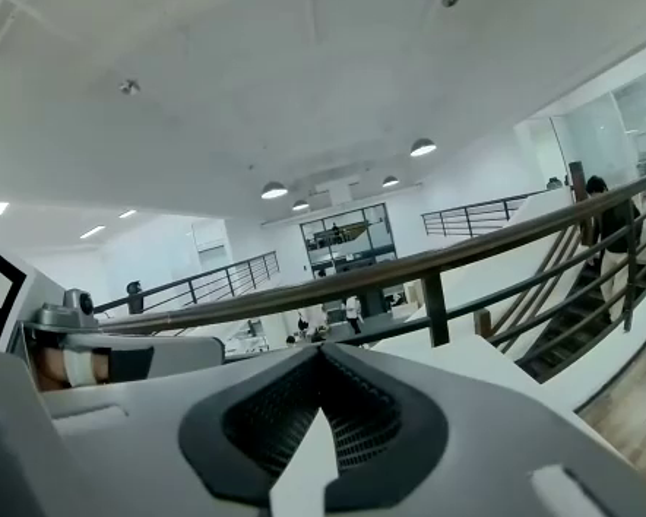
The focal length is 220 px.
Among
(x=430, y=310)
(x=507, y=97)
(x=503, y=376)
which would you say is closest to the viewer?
(x=503, y=376)

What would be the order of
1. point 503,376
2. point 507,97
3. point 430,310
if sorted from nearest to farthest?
1. point 503,376
2. point 430,310
3. point 507,97

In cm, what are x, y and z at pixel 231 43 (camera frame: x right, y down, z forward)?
(-107.8, -246.1, 176.0)

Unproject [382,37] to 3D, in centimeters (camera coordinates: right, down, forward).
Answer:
(81.0, -300.3, 210.8)

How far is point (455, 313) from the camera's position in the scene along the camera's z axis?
0.701 metres

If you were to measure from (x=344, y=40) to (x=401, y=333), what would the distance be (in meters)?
3.425

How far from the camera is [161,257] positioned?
17.354 ft

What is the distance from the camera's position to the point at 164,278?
17.418 feet

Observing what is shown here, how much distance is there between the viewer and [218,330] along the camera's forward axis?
3599 mm

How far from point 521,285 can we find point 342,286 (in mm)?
705

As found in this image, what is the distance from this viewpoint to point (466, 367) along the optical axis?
1.531 ft

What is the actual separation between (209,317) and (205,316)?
0.060 ft

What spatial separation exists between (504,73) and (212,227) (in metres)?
6.990

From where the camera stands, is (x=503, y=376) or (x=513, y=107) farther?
(x=513, y=107)

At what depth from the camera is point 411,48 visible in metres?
2.332

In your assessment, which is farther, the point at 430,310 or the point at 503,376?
the point at 430,310

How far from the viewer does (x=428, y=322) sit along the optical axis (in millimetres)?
715

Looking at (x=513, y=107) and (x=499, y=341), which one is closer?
(x=499, y=341)

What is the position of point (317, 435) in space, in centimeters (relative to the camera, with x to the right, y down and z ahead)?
(-1.2, 38.0, 40.8)

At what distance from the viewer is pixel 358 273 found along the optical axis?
26.85 inches

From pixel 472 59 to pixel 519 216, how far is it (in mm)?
2957

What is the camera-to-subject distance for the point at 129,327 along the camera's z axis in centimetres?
78.1

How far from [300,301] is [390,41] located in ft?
11.983
